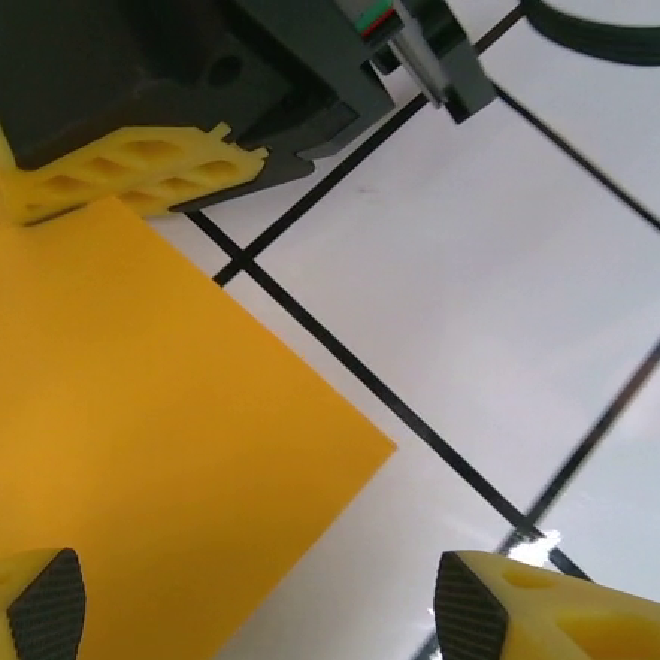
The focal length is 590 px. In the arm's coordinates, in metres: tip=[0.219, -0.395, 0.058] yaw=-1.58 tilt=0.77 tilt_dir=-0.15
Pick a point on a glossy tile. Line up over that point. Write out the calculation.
Glossy tile: pixel (639, 518)
Spot straight below the gripper: (232, 566)
Error right in the picture: about 0.107 m
Error up in the picture: about 0.012 m
Picture right, in the arm's axes = (cos(yaw), sin(yaw)) = (cos(-1.58), sin(-1.58)) = (-0.009, -1.000)
Picture up, in the arm's axes = (-sin(yaw), cos(yaw)) = (1.000, -0.009)
Move = error right * picture right + error up * picture up = 0.107 * (-0.009, -1.000) + 0.012 * (1.000, -0.009) = (0.011, -0.107) m
Target = tip + move = (0.219, -0.395) + (0.011, -0.107) = (0.230, -0.502) m
Length of the move = sqrt(0.011^2 + (-0.107)^2) = 0.108 m
Lined up already (within 0.02 m)? 0.108 >= 0.02, so no
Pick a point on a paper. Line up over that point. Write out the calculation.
Paper: pixel (0, 388)
Spot straight below the gripper: (232, 566)
Error right in the picture: about -0.056 m
Error up in the picture: about 0.040 m
Picture right, in the arm's axes = (cos(yaw), sin(yaw)) = (cos(-1.58), sin(-1.58)) = (-0.009, -1.000)
Picture up, in the arm's axes = (-sin(yaw), cos(yaw)) = (1.000, -0.009)
Move = error right * picture right + error up * picture up = -0.056 * (-0.009, -1.000) + 0.040 * (1.000, -0.009) = (0.041, 0.056) m
Target = tip + move = (0.219, -0.395) + (0.041, 0.056) = (0.260, -0.339) m
Length of the move = sqrt(0.041^2 + 0.056^2) = 0.069 m
Lined up already (within 0.02 m)? 0.069 >= 0.02, so no
